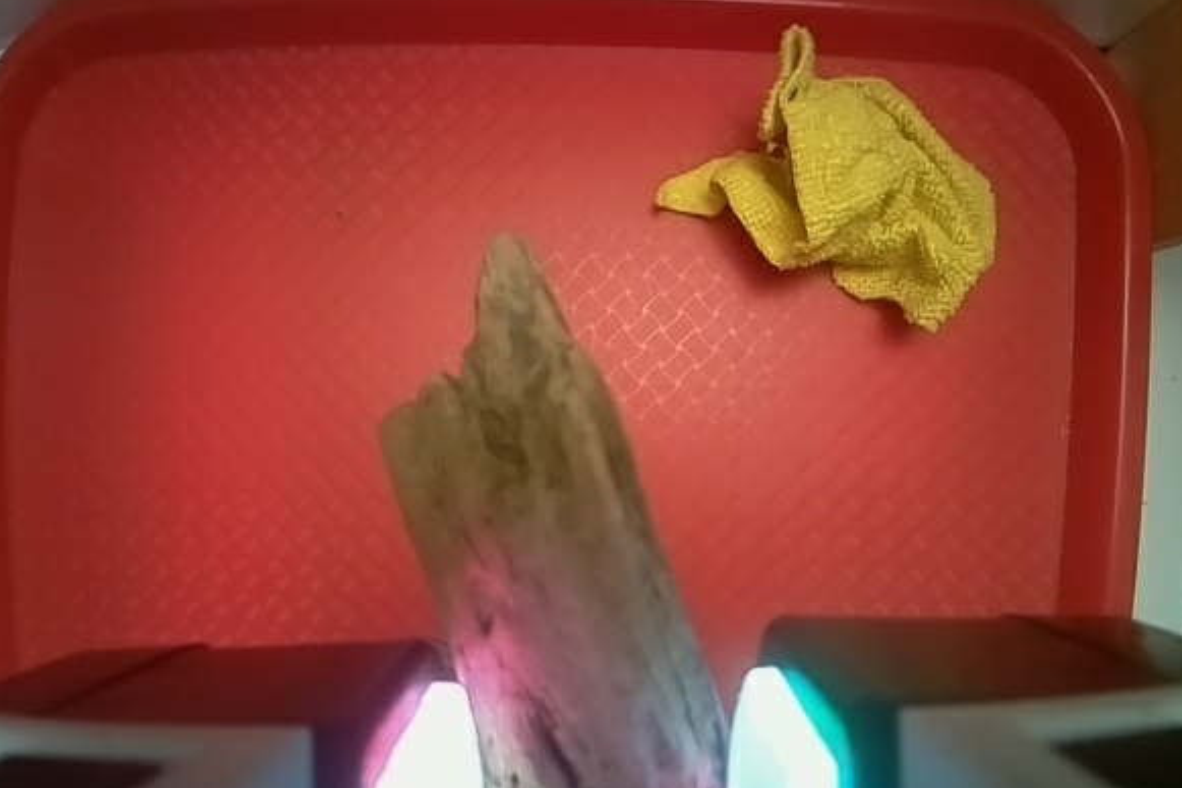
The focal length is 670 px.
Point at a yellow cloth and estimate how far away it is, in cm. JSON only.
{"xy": [857, 188], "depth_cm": 17.4}
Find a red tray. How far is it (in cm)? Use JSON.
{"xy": [241, 184], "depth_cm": 22.2}
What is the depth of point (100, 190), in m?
0.22
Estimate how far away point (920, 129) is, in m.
0.18
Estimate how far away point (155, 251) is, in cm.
22.3
